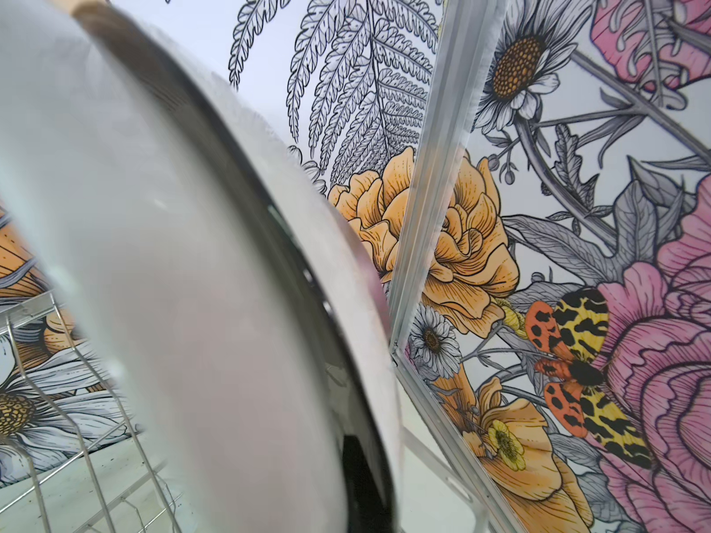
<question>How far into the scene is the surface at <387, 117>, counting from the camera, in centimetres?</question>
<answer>Roughly 34.1 cm.</answer>
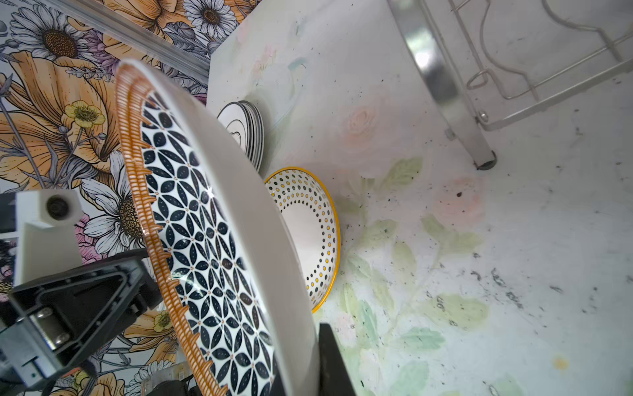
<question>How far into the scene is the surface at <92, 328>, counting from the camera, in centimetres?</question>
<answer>Roughly 16.2 cm.</answer>
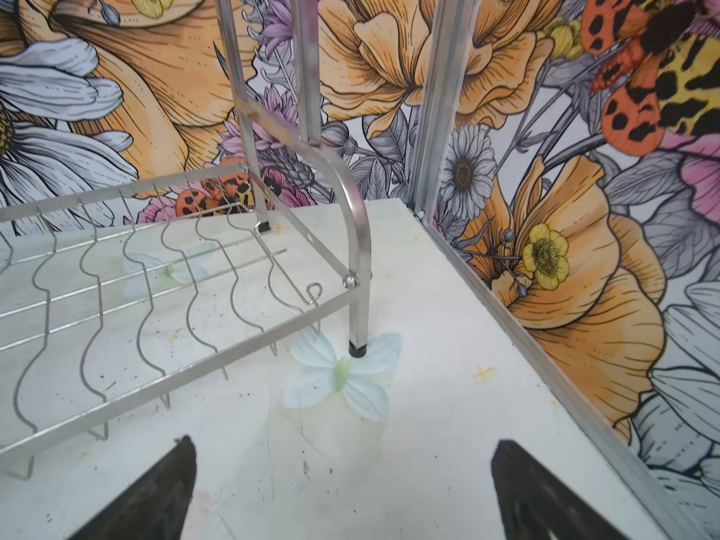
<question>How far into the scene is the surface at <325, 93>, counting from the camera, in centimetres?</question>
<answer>Roughly 41.7 cm.</answer>
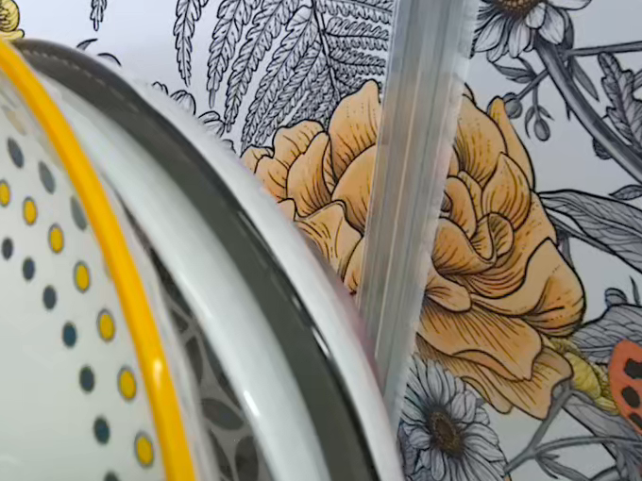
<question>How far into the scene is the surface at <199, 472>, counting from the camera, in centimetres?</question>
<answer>Roughly 7.3 cm.</answer>
